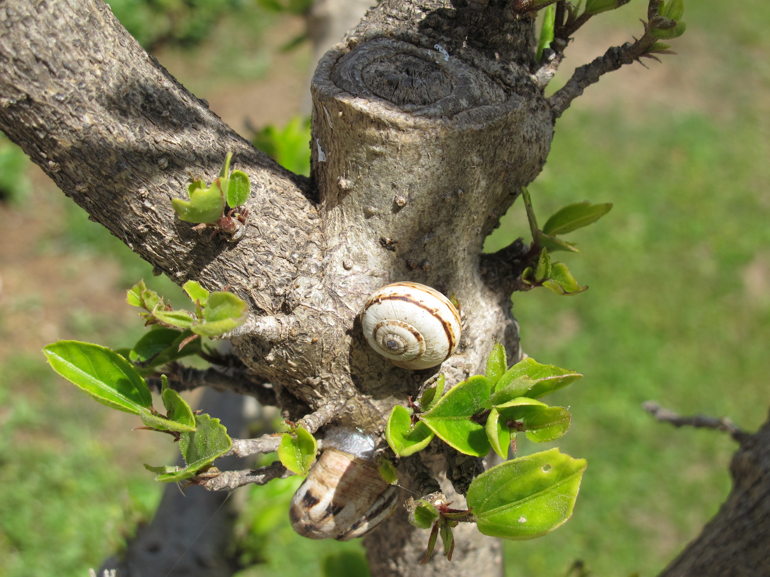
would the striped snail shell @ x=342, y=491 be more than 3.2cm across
no
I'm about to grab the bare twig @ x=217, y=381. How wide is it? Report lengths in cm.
0.4cm
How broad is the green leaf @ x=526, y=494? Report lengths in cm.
1.2cm
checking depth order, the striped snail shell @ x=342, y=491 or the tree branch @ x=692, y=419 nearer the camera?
the striped snail shell
